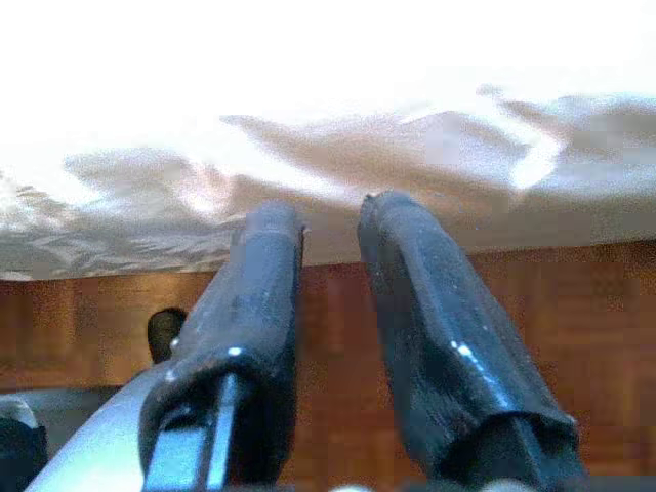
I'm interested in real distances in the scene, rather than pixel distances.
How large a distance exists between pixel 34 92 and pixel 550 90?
0.966 feet

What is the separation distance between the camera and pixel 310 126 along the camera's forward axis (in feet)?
0.78

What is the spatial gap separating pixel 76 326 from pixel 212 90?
0.61m

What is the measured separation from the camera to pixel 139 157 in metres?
0.25

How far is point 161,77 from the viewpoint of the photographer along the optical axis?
9.20 inches

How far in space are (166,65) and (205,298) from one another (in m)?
0.22

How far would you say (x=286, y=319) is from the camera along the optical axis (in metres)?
0.06

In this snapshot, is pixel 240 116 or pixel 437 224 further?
pixel 240 116

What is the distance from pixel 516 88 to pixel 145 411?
0.23 m

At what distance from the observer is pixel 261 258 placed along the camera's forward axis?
2.57 inches

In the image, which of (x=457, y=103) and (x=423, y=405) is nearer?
(x=423, y=405)

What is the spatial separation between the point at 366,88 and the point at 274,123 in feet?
0.19

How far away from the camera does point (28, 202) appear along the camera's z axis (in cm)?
26.0

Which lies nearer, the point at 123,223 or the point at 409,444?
the point at 409,444

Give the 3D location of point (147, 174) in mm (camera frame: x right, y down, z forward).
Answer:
(-117, -41, 252)

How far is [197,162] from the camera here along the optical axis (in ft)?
0.82

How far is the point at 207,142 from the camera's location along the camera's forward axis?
0.24 m

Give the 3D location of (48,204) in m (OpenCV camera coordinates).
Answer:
(-0.186, -0.023, 0.261)

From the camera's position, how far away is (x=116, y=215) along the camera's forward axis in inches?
10.67

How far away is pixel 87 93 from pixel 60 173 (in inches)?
2.09

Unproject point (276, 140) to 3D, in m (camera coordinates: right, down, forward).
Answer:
(-0.034, -0.059, 0.243)
